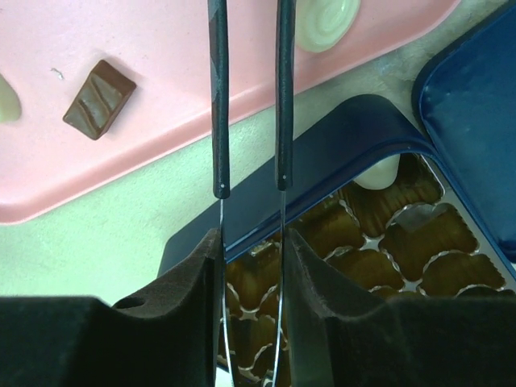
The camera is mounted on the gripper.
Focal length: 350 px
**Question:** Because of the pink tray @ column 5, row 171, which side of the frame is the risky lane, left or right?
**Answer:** Left.

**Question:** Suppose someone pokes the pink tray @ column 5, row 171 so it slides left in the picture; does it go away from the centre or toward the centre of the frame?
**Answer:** Away from the centre.

